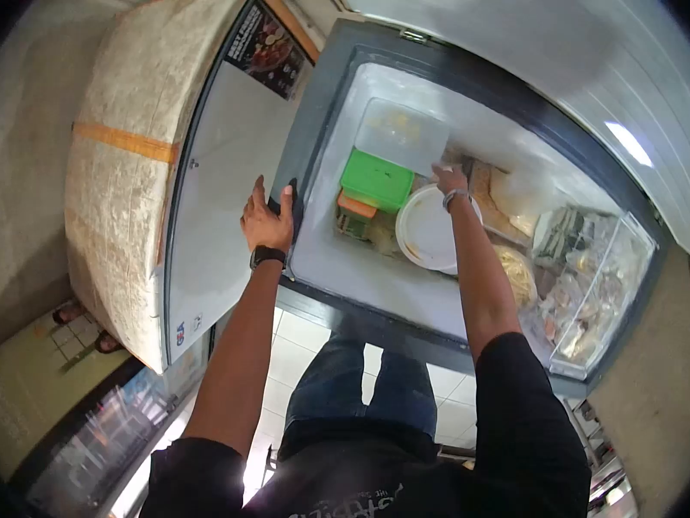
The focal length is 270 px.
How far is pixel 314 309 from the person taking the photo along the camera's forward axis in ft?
1.809

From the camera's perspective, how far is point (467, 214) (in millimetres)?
484

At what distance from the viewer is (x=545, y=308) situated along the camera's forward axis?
2.067 feet

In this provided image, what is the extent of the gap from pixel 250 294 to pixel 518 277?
0.800 metres

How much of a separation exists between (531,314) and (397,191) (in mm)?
593

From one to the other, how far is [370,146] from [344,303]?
1.376 ft

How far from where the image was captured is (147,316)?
55.6 centimetres

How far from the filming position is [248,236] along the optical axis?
0.476m

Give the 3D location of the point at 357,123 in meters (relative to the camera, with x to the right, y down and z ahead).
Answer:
(0.033, -0.364, 0.648)

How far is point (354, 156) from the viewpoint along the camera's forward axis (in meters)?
0.710

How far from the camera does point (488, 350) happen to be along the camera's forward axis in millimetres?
317

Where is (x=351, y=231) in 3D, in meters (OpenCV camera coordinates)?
(0.025, -0.098, 0.959)

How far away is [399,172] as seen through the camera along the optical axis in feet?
2.322

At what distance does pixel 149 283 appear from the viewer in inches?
19.93

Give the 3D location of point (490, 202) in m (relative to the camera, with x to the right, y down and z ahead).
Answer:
(0.532, -0.205, 0.851)
